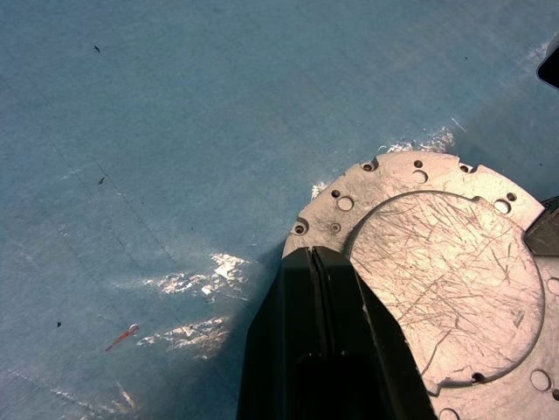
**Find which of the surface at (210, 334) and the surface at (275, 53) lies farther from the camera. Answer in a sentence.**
The surface at (275, 53) is deeper.

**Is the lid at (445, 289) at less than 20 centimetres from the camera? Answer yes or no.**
yes

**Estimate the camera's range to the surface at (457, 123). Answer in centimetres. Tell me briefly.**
Roughly 20.3 centimetres.

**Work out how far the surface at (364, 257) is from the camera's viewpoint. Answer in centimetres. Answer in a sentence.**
The surface at (364, 257) sits about 10.9 centimetres away.

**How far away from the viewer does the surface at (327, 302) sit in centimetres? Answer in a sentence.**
The surface at (327, 302) sits about 7.2 centimetres away.

